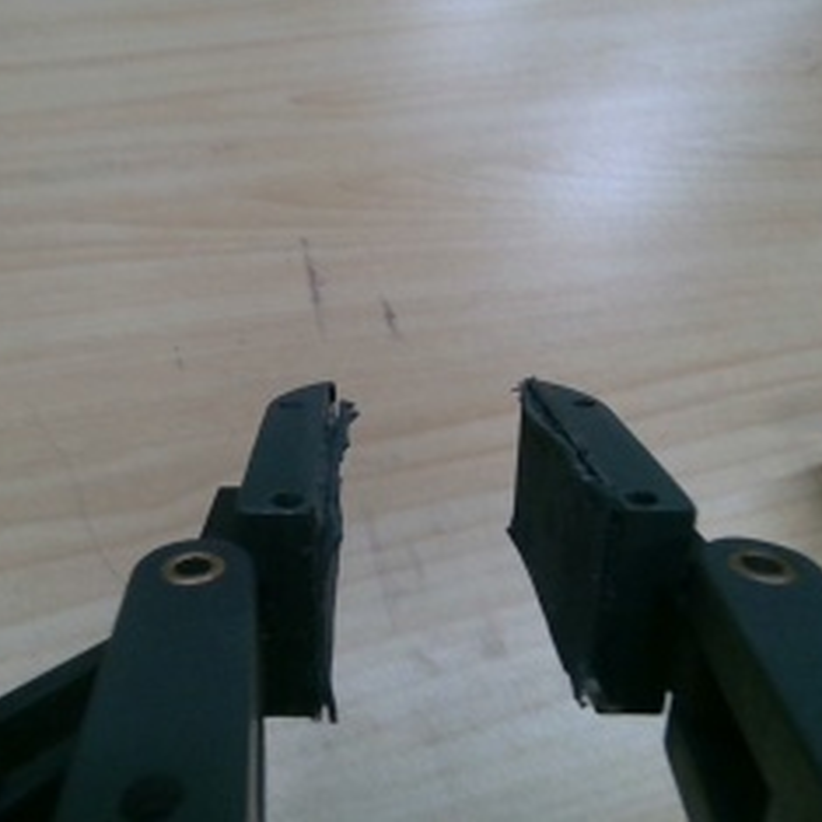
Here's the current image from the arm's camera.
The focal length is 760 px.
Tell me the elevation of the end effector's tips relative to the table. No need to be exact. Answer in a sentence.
I'd estimate 76 mm.
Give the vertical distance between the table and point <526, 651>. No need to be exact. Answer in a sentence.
Its height is 0 mm.
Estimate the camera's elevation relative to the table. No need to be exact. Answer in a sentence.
It's 172 mm up.
